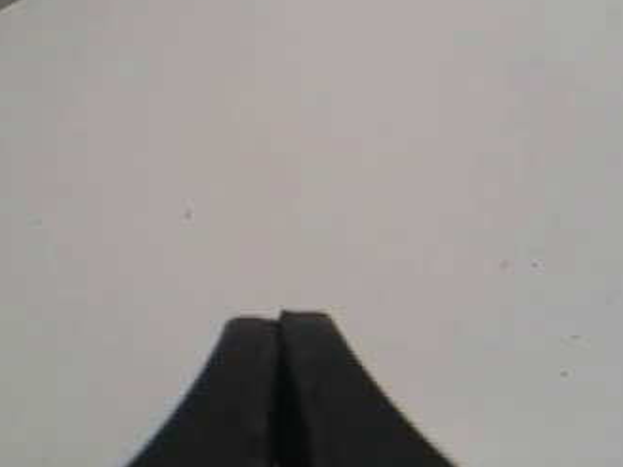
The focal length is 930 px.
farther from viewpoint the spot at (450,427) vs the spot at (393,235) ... the spot at (393,235)
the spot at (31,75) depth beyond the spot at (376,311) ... 20.9 centimetres
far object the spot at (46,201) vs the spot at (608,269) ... the spot at (46,201)
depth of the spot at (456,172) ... 36.0 centimetres
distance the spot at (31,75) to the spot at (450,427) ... 35.8 centimetres
